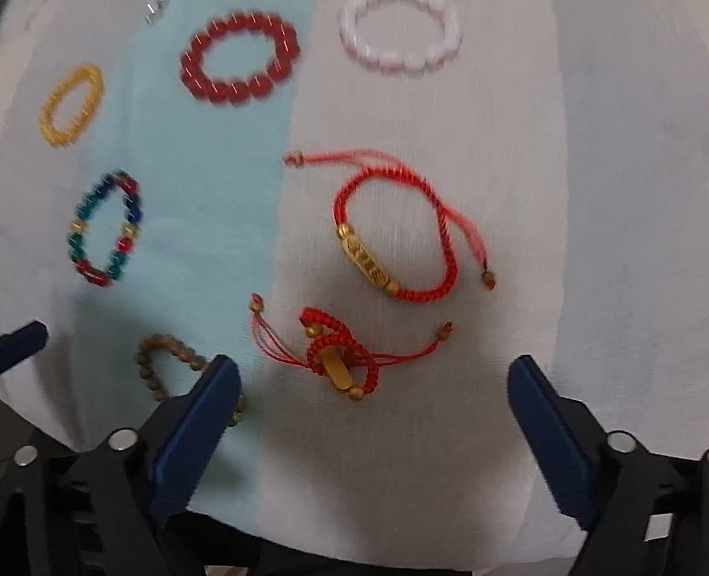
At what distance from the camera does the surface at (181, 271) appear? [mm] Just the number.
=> 200
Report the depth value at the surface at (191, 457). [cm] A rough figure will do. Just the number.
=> 8
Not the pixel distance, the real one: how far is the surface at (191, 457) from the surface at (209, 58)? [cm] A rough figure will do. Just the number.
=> 22
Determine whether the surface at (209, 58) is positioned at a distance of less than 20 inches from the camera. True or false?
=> True.
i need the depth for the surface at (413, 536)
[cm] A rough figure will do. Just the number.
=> 18
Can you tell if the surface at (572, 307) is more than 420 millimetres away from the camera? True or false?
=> False.
